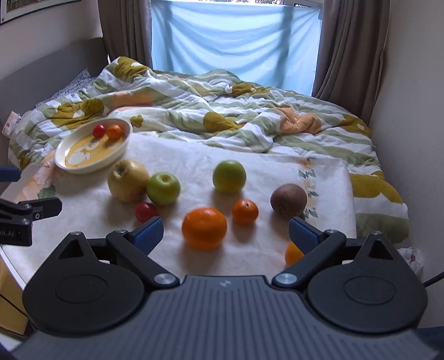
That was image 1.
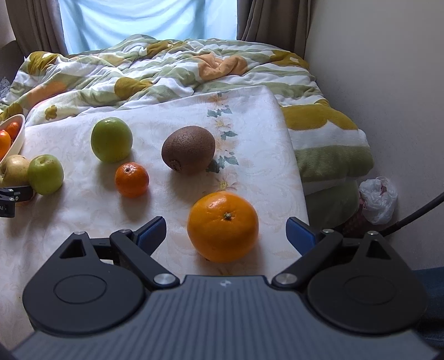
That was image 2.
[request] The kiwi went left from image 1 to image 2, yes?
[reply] Yes
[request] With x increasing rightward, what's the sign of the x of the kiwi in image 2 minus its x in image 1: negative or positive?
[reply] Negative
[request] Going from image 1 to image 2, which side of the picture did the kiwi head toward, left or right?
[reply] Left
